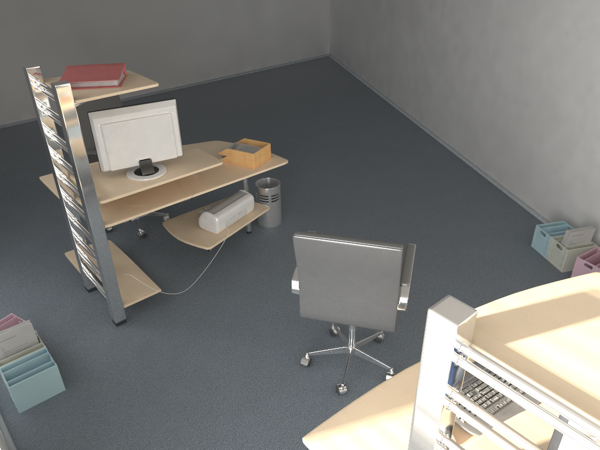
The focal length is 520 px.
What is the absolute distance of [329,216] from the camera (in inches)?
179

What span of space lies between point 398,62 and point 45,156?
4483 millimetres

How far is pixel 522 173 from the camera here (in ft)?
15.2

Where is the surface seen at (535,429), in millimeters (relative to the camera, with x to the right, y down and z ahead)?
(731, 633, 1610)

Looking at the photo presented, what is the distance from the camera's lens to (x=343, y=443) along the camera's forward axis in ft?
5.76

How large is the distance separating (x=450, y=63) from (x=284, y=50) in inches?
164

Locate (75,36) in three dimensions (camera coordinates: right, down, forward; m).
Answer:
(-2.93, -2.46, 6.78)

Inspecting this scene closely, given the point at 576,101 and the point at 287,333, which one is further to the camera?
the point at 576,101

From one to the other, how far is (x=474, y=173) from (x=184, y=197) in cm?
319

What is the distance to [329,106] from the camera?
715 cm

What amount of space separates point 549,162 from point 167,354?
3331 mm

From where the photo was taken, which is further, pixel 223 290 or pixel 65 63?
pixel 65 63

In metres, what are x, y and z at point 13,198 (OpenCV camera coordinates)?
(-2.71, -0.25, 4.92)

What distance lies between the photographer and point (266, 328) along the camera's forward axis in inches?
131

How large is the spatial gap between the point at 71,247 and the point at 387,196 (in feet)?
9.11

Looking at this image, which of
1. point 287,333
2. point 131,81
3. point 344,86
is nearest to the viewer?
point 131,81

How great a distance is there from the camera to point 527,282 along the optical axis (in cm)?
370

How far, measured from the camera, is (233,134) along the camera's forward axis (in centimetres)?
630

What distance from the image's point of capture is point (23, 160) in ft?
18.7

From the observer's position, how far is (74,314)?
3470mm

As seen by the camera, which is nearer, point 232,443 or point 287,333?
point 232,443

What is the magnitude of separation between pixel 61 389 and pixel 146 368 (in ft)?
1.51

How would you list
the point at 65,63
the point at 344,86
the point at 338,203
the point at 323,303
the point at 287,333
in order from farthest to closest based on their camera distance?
the point at 344,86 > the point at 65,63 > the point at 338,203 > the point at 287,333 > the point at 323,303
